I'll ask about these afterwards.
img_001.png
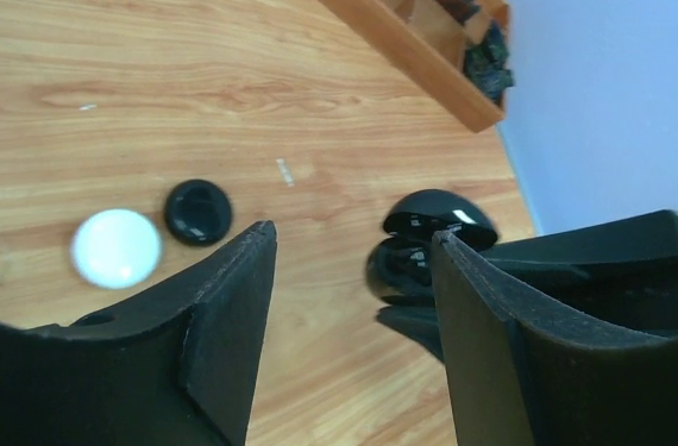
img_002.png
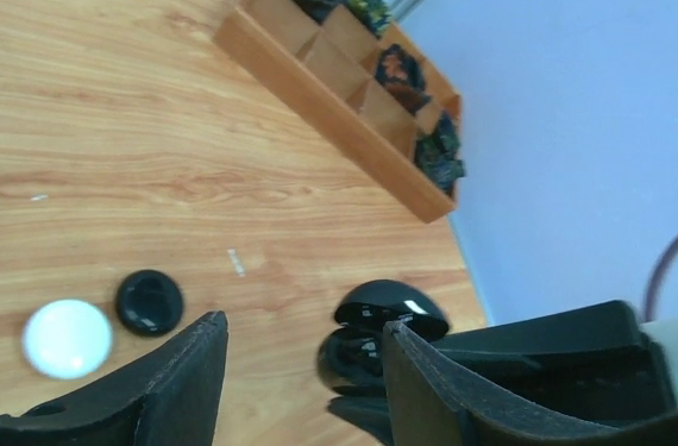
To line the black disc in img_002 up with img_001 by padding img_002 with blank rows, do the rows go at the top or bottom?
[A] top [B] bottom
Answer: B
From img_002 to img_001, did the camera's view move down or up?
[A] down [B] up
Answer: A
